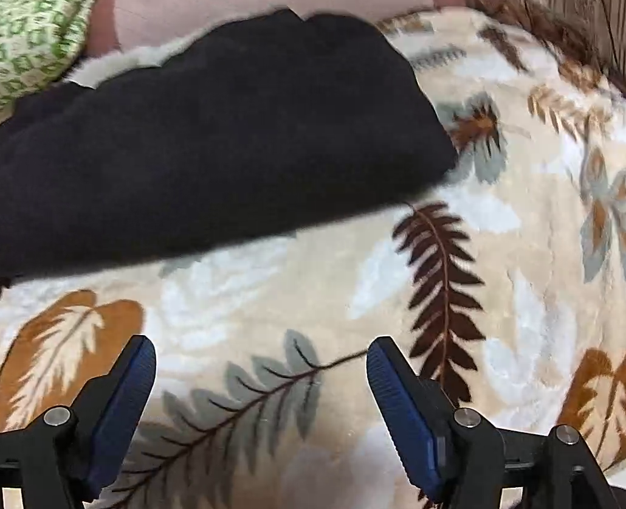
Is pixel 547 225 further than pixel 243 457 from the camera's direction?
Yes

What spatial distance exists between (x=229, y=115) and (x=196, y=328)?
14.2cm

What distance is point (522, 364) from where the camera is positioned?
18.1cm

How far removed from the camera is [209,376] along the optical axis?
19.6cm

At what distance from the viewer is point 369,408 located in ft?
0.583

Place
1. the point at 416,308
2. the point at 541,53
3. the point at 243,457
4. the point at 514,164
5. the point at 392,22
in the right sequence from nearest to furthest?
the point at 243,457, the point at 416,308, the point at 514,164, the point at 541,53, the point at 392,22

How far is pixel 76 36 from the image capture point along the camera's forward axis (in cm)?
50.6

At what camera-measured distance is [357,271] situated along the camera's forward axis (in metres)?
0.242

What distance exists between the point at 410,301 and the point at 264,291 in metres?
0.092

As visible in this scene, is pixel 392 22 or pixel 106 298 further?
pixel 392 22

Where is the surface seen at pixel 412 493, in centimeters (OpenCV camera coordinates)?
(5.3, 11.6, 15.3)

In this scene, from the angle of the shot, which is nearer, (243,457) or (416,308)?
(243,457)

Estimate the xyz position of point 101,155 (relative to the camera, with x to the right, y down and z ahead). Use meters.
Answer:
(-0.147, -0.070, 0.225)

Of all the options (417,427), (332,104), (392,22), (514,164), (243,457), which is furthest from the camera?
(392,22)

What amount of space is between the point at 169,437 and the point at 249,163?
6.72 inches

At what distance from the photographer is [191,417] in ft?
0.588

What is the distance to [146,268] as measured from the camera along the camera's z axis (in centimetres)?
26.5

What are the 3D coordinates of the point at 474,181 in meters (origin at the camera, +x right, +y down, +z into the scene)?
(0.136, -0.059, 0.288)

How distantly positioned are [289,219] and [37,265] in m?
0.210

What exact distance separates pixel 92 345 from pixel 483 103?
1.434 ft

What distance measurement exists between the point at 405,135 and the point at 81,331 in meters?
0.264

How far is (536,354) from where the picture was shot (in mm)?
183

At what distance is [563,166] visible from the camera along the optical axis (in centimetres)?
28.2
